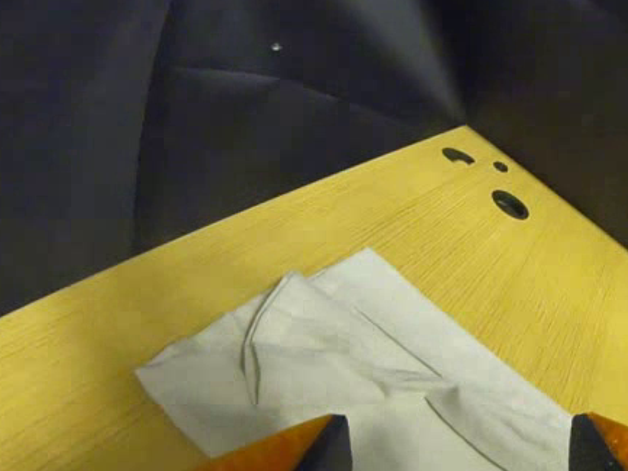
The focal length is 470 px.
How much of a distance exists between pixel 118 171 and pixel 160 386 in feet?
1.444

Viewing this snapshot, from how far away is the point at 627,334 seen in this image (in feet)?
1.309

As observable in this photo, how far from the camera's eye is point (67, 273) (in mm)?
588

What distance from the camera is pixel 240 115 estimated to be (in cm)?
68.1

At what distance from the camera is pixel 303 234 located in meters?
0.365

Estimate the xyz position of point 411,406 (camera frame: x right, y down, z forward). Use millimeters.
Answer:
(52, 118, 261)

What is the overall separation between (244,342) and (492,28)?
1.700ft

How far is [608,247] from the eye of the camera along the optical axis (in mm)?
546

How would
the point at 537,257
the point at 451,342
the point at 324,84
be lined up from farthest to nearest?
the point at 324,84
the point at 537,257
the point at 451,342

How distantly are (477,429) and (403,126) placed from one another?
57.7cm

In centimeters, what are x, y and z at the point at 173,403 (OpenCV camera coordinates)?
(-7.8, 9.5, 21.8)

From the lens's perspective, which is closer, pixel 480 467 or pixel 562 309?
pixel 480 467

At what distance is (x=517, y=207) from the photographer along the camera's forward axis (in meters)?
0.537

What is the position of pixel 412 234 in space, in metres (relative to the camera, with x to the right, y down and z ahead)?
(0.090, -0.001, 0.419)

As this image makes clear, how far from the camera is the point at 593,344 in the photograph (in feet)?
1.216

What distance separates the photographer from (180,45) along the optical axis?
1.878 ft

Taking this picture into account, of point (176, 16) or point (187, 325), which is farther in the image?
point (176, 16)

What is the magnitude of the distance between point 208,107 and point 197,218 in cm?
19.2

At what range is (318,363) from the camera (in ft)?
0.883

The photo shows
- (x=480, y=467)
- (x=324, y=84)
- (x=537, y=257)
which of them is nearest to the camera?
(x=480, y=467)

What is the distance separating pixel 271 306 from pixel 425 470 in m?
0.144

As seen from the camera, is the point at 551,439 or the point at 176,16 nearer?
the point at 551,439

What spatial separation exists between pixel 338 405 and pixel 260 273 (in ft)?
0.372
